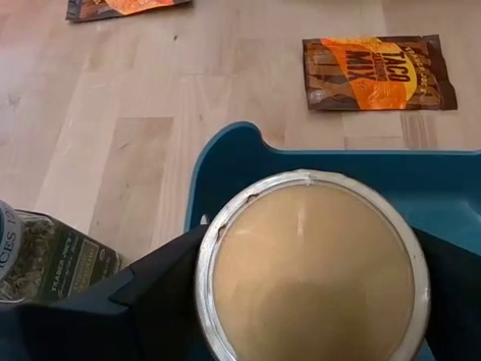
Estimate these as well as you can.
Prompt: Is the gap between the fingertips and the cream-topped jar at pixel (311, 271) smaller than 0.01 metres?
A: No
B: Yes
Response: A: No

